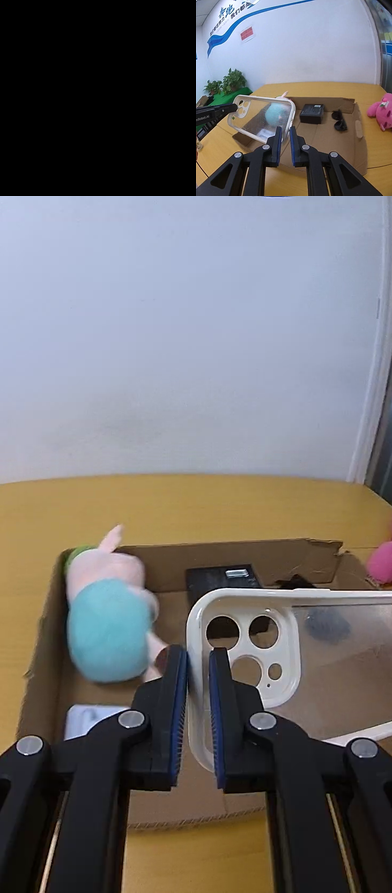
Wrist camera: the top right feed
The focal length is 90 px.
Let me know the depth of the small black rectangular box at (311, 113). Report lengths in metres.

Roughly 0.393 metres from the viewpoint.

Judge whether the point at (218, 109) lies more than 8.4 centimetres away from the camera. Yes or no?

Yes

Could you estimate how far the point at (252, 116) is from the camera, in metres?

Approximately 0.156 metres.

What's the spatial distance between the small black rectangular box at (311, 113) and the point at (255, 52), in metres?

Straight line: 0.986 metres.

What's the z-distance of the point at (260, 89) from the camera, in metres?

Maybe 0.981 metres.

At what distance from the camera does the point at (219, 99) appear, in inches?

Close to 41.1 inches.

